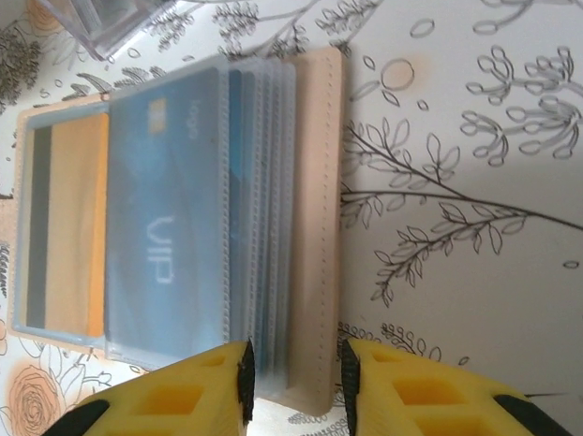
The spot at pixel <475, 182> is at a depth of 93 millimeters.
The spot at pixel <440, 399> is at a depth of 70 millimeters.
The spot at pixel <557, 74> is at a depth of 86 millimeters.
